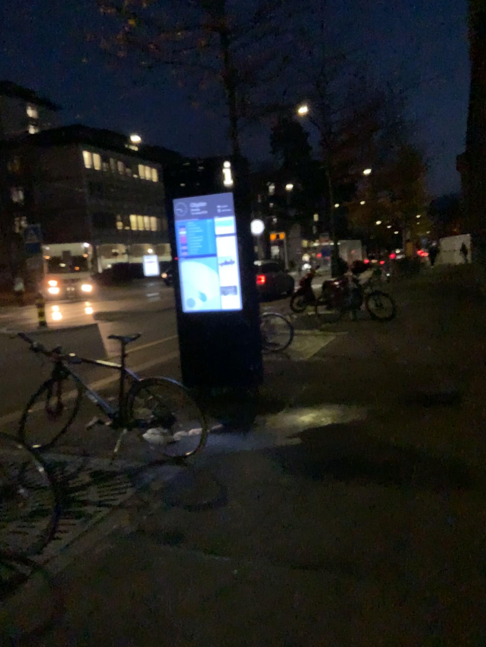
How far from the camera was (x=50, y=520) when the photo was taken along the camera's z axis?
3.18 m

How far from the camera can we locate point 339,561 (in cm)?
262

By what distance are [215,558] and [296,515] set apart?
607 millimetres

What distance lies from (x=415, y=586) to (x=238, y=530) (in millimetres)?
969

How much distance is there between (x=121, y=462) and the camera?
13.2ft

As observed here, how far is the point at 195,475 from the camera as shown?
12.3 feet

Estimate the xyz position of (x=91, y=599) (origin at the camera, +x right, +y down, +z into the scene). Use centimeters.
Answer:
(-67, 127, 243)

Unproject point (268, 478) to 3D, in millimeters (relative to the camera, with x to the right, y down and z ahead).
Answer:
(178, 1088, 3658)

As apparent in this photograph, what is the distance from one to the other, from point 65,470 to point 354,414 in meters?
2.53

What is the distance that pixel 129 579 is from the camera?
256 centimetres

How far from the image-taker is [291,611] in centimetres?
227

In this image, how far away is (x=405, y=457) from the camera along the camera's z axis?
3.90m

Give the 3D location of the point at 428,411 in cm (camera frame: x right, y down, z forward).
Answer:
(167, 86, 488)

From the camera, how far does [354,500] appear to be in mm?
3262

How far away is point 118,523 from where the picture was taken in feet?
10.2
